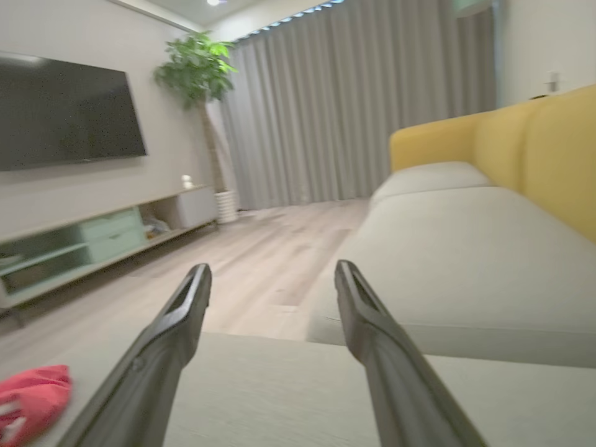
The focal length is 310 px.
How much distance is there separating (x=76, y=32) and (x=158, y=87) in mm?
826

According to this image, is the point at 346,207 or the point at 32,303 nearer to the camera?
the point at 32,303

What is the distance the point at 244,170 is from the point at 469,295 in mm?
3850

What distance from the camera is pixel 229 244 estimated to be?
100.58 inches

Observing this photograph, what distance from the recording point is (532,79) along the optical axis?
2132 mm

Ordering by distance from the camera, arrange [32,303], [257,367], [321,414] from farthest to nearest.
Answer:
[32,303] → [257,367] → [321,414]

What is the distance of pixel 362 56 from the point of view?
3.389 metres

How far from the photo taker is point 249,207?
423.2 cm

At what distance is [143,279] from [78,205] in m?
0.810

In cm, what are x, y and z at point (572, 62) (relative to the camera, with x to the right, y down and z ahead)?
(130.5, -76.6, 157.3)

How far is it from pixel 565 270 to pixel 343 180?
10.686ft

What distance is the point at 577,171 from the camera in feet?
2.820

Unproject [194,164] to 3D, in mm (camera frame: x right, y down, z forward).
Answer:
(-1170, -659, 3419)

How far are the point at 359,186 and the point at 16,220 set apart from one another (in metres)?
3.191

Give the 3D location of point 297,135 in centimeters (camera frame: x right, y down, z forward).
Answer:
(-1.8, -106.0, 381.2)

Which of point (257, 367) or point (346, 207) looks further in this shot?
point (346, 207)

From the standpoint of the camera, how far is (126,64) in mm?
2703

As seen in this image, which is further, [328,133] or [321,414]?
[328,133]

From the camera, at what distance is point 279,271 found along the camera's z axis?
1.747 meters

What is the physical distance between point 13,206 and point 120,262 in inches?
36.25

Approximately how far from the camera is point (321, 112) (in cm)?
365.5

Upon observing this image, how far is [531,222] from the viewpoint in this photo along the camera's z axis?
0.823 metres

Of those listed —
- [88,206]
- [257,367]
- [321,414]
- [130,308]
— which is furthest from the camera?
[88,206]
